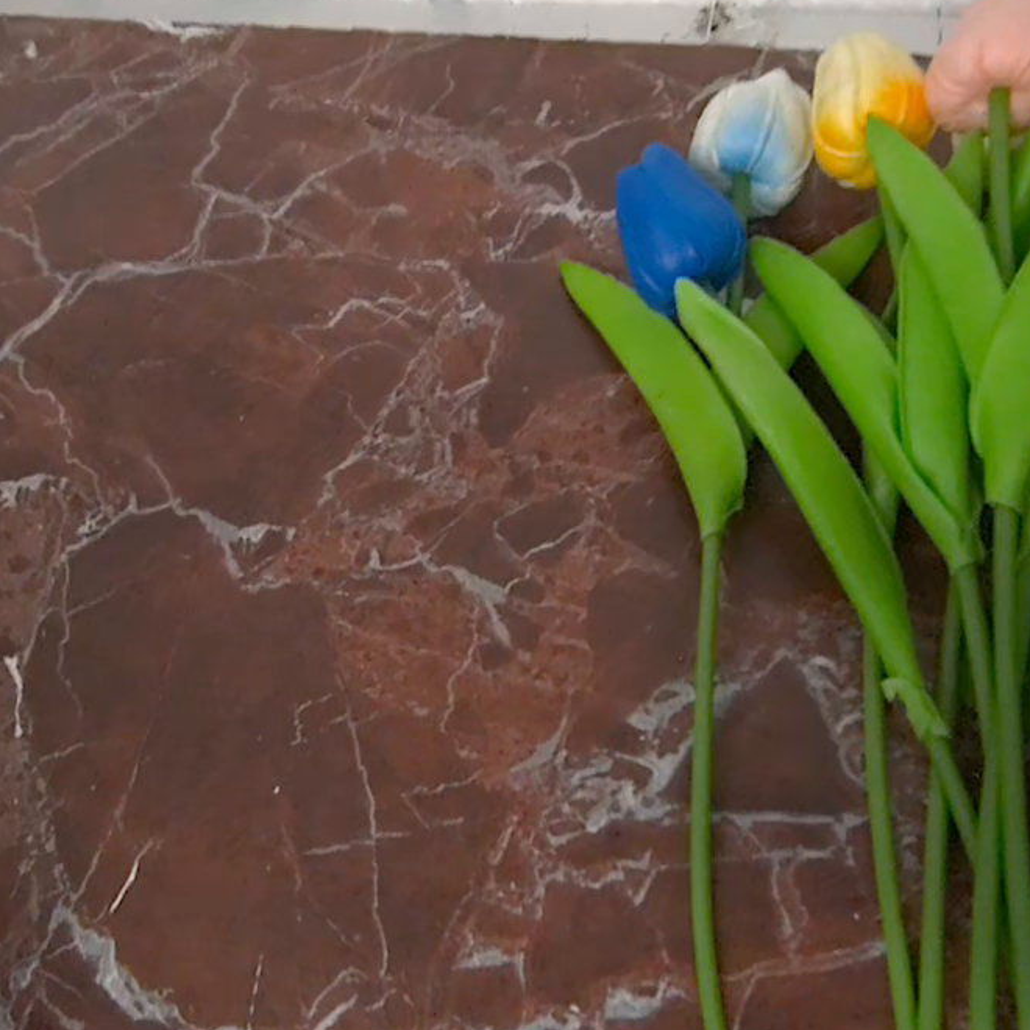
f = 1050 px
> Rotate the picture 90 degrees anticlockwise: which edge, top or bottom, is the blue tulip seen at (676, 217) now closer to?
top
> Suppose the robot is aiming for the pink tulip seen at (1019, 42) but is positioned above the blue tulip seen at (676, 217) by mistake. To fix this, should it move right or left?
right
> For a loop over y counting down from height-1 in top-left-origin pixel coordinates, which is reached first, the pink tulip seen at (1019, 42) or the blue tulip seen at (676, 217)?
the blue tulip
